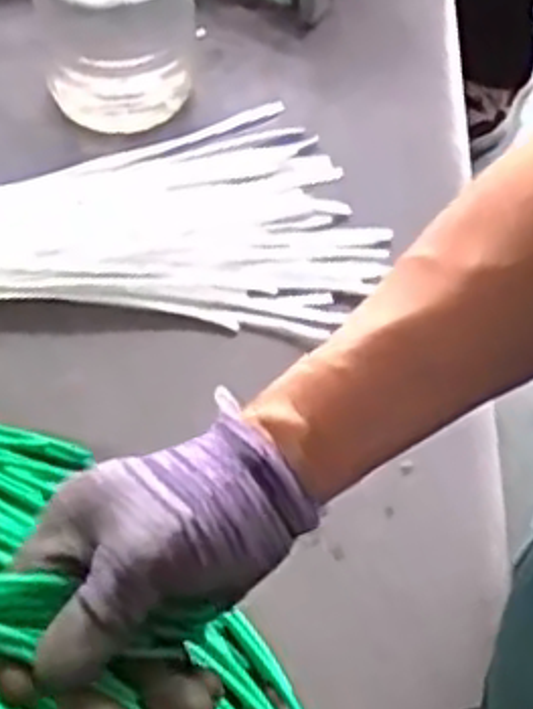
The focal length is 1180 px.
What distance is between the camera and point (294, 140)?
750 mm

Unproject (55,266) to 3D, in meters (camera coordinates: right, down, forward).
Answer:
(-0.121, -0.051, 0.676)

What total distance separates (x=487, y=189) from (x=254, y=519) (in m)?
0.156

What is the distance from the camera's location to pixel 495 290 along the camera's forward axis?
17.67 inches

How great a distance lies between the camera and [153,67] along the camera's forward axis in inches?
28.01

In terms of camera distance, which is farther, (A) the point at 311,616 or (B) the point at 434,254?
(A) the point at 311,616

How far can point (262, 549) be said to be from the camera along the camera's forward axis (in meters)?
0.455

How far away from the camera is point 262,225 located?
0.704m

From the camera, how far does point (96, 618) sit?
0.431 metres

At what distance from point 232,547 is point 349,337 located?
9.2 centimetres

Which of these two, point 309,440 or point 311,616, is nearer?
point 309,440

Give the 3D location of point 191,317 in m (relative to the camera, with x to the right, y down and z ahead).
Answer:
(-0.043, -0.022, 0.680)

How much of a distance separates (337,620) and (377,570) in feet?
0.111

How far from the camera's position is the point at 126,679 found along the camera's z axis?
1.459 ft

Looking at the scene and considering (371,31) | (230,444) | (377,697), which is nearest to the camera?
(230,444)

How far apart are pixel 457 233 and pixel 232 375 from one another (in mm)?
248

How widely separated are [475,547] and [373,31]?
37.3 centimetres

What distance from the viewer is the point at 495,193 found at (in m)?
0.454

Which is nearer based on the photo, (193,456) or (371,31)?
(193,456)

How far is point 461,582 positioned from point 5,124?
1.338ft

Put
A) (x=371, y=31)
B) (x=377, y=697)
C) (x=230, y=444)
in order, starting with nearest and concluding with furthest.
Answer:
(x=230, y=444) → (x=377, y=697) → (x=371, y=31)

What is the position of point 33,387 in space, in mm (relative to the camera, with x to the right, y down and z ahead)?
(-131, 18, 669)

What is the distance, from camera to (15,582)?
1.467ft
